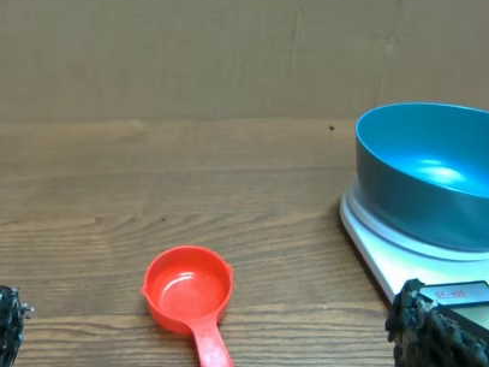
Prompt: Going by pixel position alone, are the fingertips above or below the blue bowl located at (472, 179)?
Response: below

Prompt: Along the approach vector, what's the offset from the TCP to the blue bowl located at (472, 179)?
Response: 26.4 centimeters

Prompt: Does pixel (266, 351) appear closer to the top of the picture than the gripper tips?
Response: no

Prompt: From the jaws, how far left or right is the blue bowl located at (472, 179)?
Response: right by 25.4 centimeters

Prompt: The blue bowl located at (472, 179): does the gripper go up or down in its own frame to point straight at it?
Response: down

